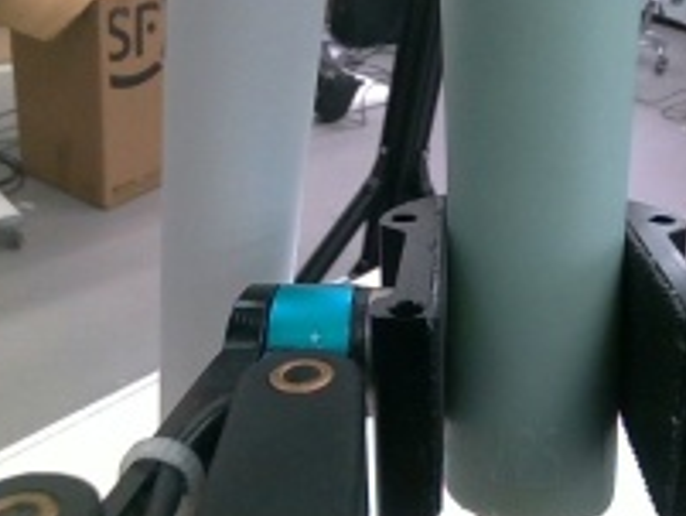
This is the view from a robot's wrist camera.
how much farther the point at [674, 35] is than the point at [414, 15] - 11.2 feet.
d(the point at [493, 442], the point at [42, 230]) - 6.2 feet.
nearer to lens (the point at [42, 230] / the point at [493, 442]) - The point at [493, 442].
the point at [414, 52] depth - 4.9 feet.
